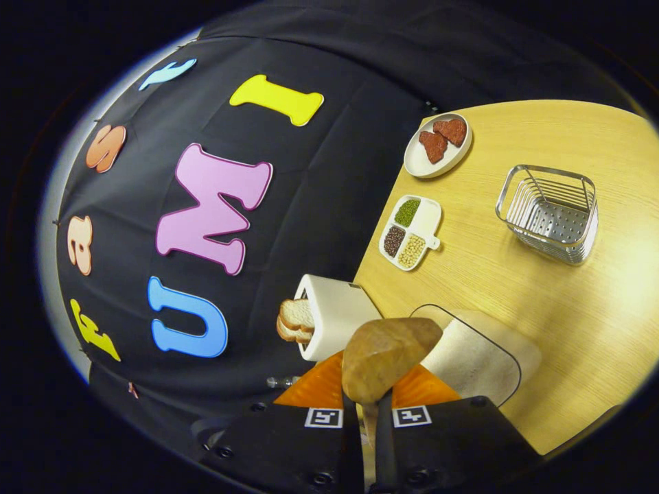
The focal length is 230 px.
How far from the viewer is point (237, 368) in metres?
0.643

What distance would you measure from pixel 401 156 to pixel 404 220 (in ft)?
1.274

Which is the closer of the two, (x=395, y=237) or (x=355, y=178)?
(x=395, y=237)

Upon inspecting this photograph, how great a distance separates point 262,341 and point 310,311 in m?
0.383

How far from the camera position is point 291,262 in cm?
65.6

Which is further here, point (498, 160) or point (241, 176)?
point (241, 176)

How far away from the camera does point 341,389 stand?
0.085 m

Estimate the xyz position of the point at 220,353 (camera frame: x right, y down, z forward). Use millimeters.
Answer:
(-396, 404, 615)

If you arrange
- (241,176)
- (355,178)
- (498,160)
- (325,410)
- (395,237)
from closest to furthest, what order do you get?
(325,410) → (498,160) → (395,237) → (241,176) → (355,178)

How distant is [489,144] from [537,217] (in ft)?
0.712

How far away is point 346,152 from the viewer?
643 millimetres

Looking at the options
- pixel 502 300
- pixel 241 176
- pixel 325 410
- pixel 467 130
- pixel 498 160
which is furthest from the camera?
pixel 241 176

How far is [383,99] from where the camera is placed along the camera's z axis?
64.1 centimetres

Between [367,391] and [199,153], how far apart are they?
724mm

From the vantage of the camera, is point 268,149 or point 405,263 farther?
point 268,149

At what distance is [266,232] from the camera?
0.621 metres

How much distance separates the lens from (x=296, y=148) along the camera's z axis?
60.2 centimetres

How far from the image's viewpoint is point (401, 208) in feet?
1.647

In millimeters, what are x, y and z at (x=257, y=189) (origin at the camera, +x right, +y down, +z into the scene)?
(-213, -188, 593)

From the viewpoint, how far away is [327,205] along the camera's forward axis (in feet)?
2.157

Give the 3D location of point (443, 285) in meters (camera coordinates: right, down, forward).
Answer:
(0.194, 0.076, 0.335)

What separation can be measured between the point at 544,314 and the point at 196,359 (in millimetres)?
954

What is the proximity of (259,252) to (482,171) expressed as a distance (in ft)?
1.974
